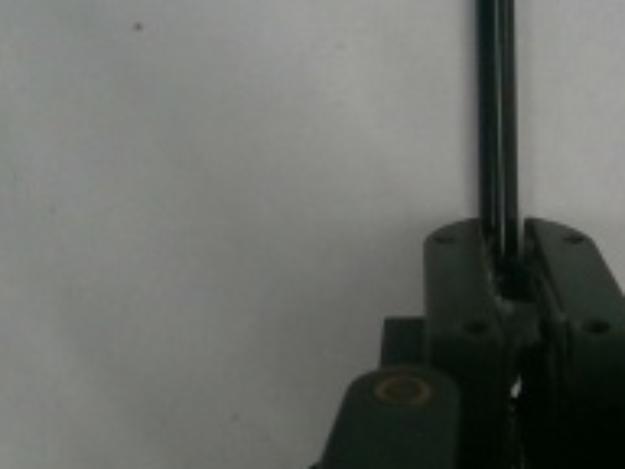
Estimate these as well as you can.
1. Range to the thin black metal rod at (496, 40), in cm?
10.4cm.
2. Does the point at (102, 135) lie beyond 6cm of the camera? Write 1 for yes and 0 for no.
1
3. Please tell me the depth of the point at (467, 278) as seen from the camera. In cm, please.
8.2cm.
